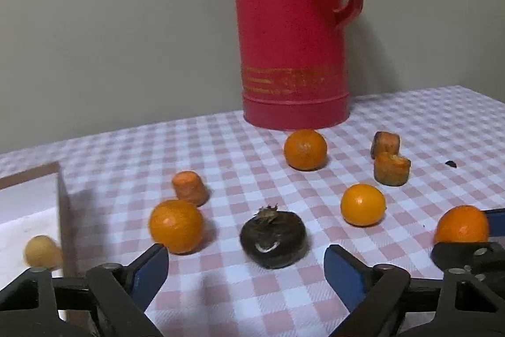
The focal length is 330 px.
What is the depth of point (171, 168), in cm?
34.9
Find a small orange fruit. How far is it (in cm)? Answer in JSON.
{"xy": [174, 221], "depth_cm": 21.2}
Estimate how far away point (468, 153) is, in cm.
31.8
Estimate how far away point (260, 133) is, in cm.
41.7
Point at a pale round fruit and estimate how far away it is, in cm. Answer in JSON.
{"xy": [42, 252], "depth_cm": 19.6}
